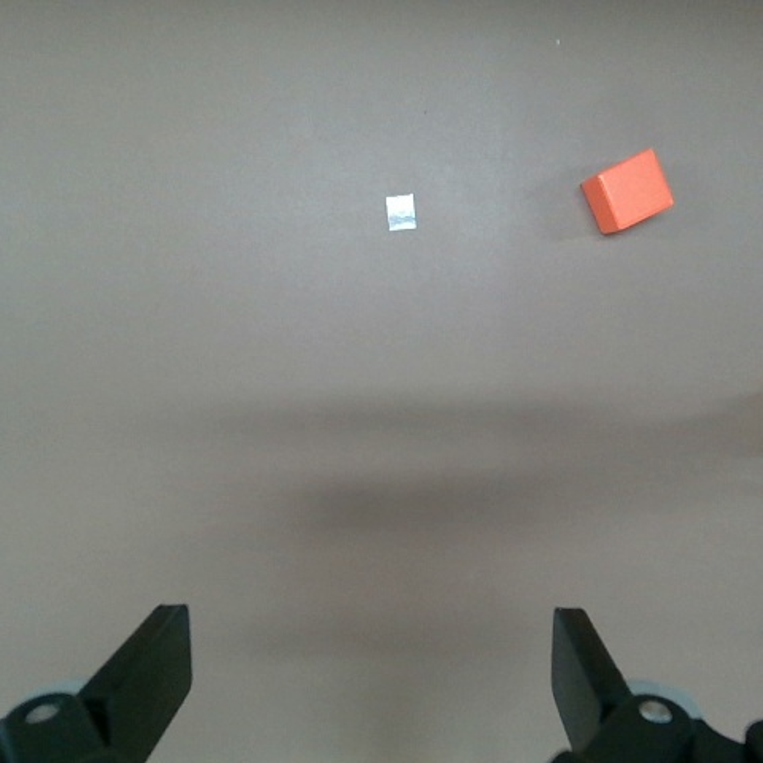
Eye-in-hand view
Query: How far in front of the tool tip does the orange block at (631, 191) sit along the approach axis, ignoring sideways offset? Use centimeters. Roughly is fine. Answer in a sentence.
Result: The approach-axis offset between the TCP and the orange block at (631, 191) is 35 centimeters.
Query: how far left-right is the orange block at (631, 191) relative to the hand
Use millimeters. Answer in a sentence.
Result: The sideways correction needed to align the end effector with the orange block at (631, 191) is 188 millimeters to the right.
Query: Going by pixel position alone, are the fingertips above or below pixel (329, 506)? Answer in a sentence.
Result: The fingertips appear below pixel (329, 506) in the photo.
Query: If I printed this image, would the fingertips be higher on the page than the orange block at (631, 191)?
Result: No.
